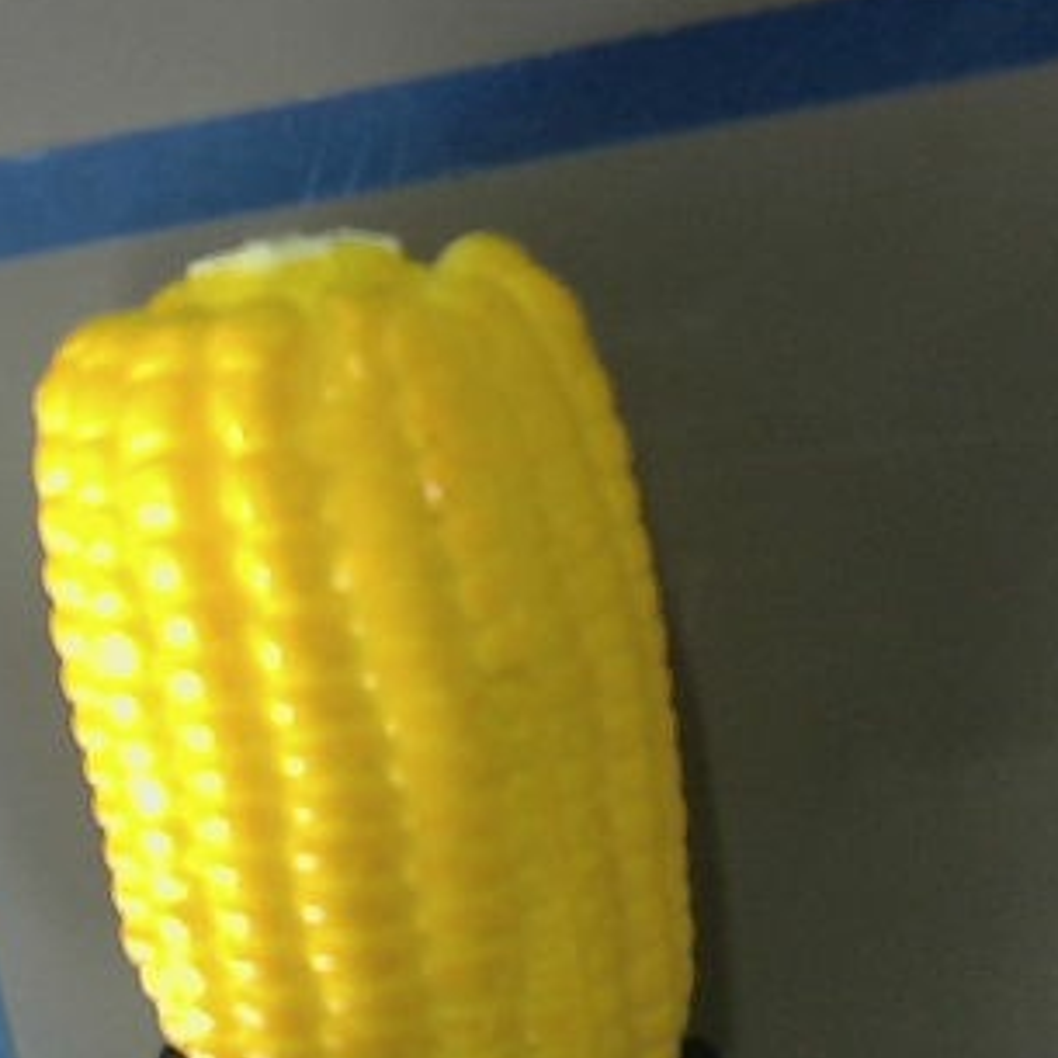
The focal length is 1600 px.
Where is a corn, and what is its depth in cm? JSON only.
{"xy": [348, 560], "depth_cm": 11.8}
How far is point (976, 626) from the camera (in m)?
0.163
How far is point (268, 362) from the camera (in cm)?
11.8
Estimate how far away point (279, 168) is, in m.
0.157
